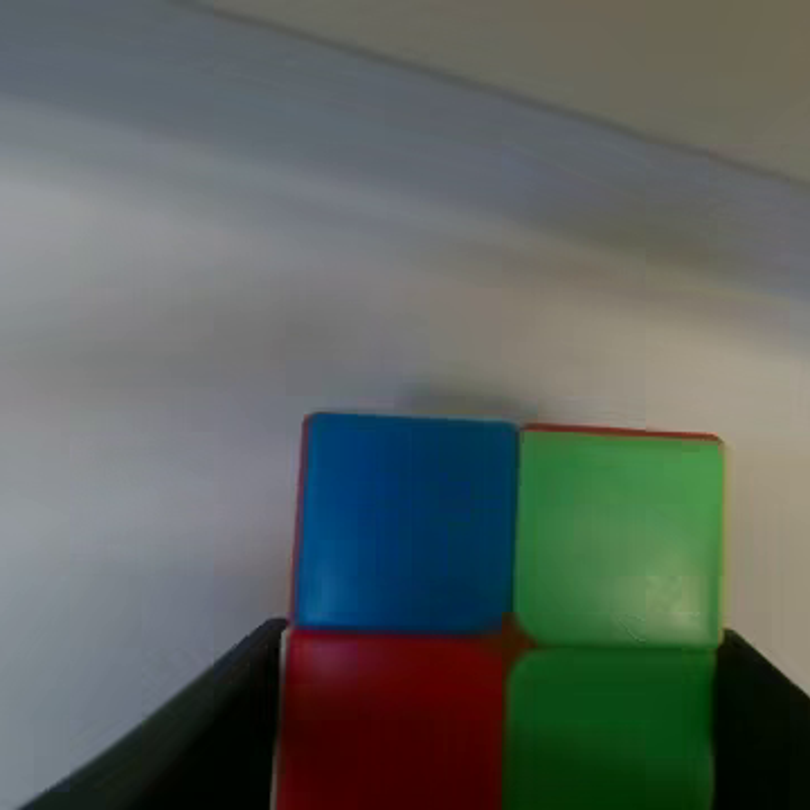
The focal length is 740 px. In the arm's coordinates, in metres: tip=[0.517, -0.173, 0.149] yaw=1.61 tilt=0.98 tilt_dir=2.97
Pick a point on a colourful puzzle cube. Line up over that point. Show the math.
Colourful puzzle cube: at (507, 541)
Going straight down, the gripper lands at: (500, 638)
Offset right in the picture ≈ -0.004 m
Offset up in the picture ≈ 0.009 m
Picture right, in the arm's axes = (cos(yaw), sin(yaw)) = (cos(1.61), sin(1.61)) = (-0.039, 0.999)
Picture up, in the arm's axes = (-sin(yaw), cos(yaw)) = (-0.999, -0.039)
Move = offset right × picture right + offset up × picture up = -0.004 × (-0.039, 0.999) + 0.009 × (-0.999, -0.039) = (-0.009, -0.004) m
New position = tip + move = (0.517, -0.173) + (-0.009, -0.004) = (0.508, -0.177) m
Distance to move = √((-0.009)² + (-0.004)²) = 0.010 m
Lined up before moving (within 0.02 m)? 0.010 < 0.02, so yes
